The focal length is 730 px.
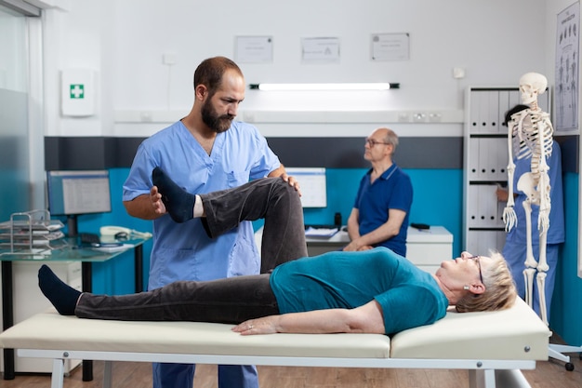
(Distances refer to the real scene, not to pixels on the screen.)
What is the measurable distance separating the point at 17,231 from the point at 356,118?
7.11ft

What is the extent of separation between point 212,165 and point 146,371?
5.17 feet

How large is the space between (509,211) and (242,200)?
1.88 metres

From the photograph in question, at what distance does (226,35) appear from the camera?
15.7ft

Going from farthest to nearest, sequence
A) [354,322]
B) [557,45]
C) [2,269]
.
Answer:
[557,45] → [2,269] → [354,322]

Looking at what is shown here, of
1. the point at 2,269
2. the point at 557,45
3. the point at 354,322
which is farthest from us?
the point at 557,45

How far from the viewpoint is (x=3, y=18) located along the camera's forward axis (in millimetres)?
4051

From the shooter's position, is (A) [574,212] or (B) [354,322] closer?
(B) [354,322]

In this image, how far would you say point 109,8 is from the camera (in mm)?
4672

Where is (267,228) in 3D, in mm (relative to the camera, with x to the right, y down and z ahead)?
(-81, 118, 2510)

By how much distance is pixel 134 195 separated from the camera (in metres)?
2.51

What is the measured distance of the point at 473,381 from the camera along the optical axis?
250 cm

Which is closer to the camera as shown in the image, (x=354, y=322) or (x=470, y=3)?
(x=354, y=322)

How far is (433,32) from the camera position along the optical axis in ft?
15.3

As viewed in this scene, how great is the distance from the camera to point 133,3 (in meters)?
4.83

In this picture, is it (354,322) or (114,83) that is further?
(114,83)

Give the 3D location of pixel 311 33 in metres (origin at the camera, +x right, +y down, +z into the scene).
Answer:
(0.14, -1.03, 4.73)

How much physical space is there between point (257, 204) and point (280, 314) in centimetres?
43

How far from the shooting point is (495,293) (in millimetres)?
2309

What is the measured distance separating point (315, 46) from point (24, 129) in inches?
73.4

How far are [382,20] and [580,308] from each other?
84.0 inches

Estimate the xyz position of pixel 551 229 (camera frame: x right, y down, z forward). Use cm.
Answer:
(144, 20, 405)

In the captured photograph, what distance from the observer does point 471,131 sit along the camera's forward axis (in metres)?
4.49
